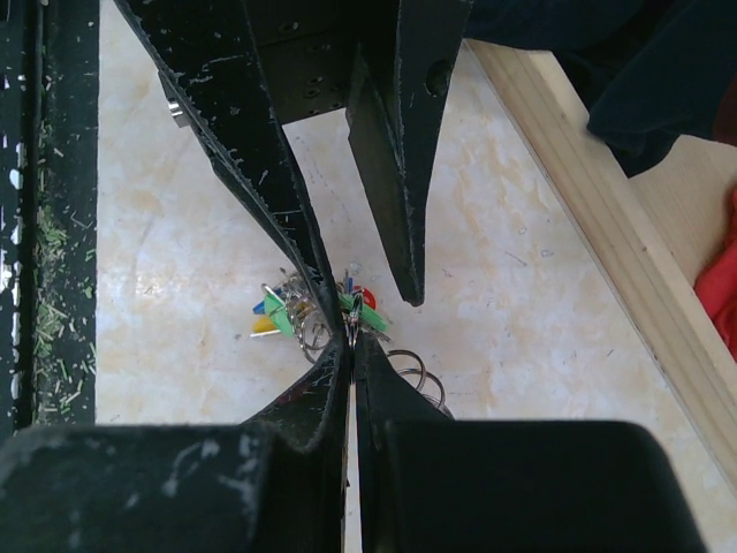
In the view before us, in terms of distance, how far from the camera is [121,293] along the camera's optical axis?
0.281m

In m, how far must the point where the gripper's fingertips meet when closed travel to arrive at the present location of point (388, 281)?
0.167

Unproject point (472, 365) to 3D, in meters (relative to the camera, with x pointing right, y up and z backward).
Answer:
(0.074, -0.061, -0.320)

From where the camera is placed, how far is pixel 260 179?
0.115m

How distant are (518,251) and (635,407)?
15.1 centimetres

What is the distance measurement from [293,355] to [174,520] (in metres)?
0.272

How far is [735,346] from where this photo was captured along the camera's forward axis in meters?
0.320

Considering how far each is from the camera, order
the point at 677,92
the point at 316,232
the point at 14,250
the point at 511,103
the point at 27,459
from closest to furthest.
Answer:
the point at 27,459 → the point at 316,232 → the point at 677,92 → the point at 14,250 → the point at 511,103

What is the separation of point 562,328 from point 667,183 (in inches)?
5.86

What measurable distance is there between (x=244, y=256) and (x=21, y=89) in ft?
0.556

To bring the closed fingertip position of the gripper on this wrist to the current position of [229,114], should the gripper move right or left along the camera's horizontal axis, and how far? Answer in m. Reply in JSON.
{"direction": "left", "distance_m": 0.027}

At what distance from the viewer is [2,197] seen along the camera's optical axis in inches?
10.62

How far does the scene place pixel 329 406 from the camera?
86 millimetres

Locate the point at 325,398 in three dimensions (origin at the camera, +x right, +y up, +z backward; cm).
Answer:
(-0.9, -2.3, -9.0)

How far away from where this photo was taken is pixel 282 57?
0.124 metres

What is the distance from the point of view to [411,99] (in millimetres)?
114

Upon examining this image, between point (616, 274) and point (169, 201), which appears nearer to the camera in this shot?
point (169, 201)

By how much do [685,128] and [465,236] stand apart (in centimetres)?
14.6

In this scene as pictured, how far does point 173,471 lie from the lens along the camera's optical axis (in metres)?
0.032

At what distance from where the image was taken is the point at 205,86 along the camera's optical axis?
93 mm

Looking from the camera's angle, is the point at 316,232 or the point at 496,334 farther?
the point at 496,334

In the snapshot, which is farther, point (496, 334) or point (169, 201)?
point (496, 334)

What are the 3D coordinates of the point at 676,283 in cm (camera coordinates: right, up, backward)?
(20.4, -0.2, -29.6)

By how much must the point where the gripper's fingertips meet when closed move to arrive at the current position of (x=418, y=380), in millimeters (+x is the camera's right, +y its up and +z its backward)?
(38, -49, -163)

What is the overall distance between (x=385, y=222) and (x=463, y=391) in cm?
20.0

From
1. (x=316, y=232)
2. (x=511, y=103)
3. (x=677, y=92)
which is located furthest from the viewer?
(x=511, y=103)

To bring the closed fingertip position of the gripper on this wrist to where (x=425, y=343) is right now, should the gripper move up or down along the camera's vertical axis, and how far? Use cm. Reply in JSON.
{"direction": "down", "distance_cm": 2.4}
